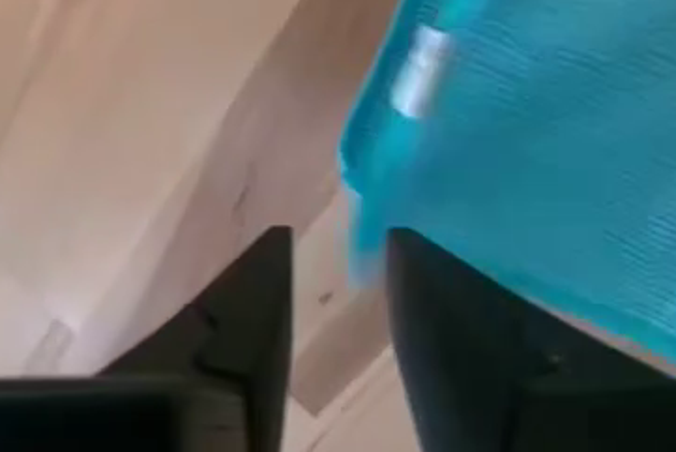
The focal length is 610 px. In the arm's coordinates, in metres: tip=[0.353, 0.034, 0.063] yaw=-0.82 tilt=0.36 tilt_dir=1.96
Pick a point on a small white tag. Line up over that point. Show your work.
Small white tag: pixel (422, 72)
Where the gripper would land: (414, 161)
Gap right in the picture ≈ 0.001 m
Gap up in the picture ≈ 0.026 m
Picture right, in the arm's axes = (cos(yaw), sin(yaw)) = (cos(-0.82), sin(-0.82)) = (0.682, -0.731)
Picture up, in the arm's axes = (-sin(yaw), cos(yaw)) = (0.731, 0.682)
Move = gap right × picture right + gap up × picture up = 0.001 × (0.682, -0.731) + 0.026 × (0.731, 0.682) = (0.020, 0.017) m
Target = tip + move = (0.353, 0.034) + (0.020, 0.017) = (0.373, 0.051) m
Distance to move = √(0.020² + 0.017²) = 0.026 m
Already lined up (within 0.02 m)? 0.026 ≥ 0.02, so no
